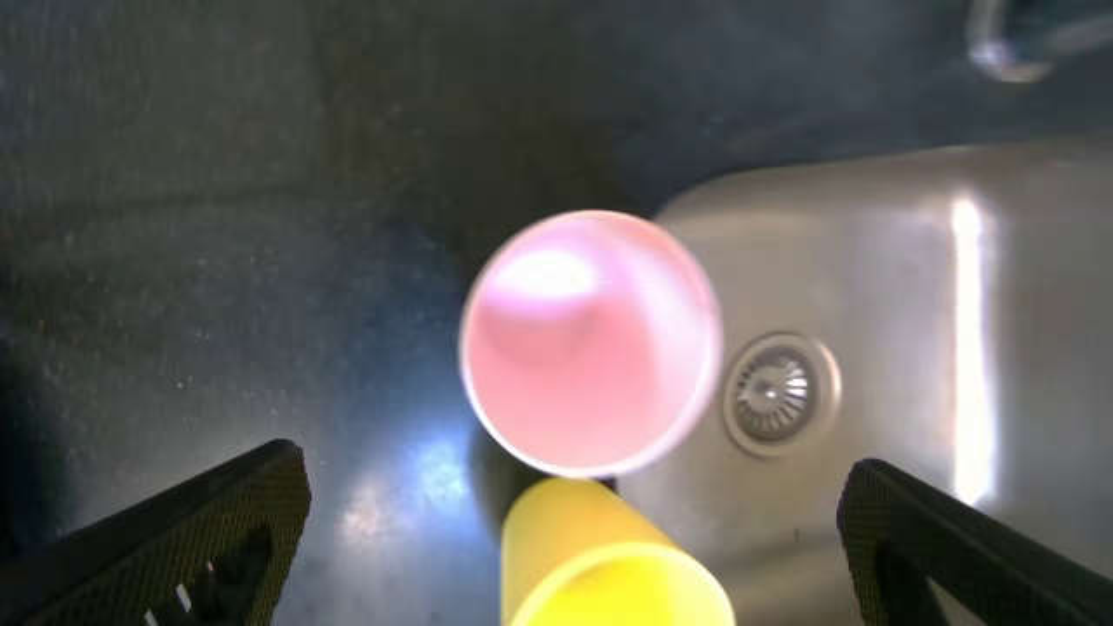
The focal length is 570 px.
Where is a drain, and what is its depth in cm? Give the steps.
Position in the image: (783, 383)
Endpoints: (781, 332), (781, 452)
Span in the image = 452 - 332 = 120 px
Actual span ≈ 6.1 cm
Distance = focal length × actual span / span in the image = 570 × 6.1 / 120 = 29.0 cm
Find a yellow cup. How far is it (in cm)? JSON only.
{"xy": [581, 531], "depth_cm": 18.5}
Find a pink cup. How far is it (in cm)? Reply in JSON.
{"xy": [593, 327], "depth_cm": 23.8}
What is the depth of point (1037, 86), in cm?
30.4
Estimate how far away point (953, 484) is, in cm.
31.1
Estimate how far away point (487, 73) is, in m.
0.230
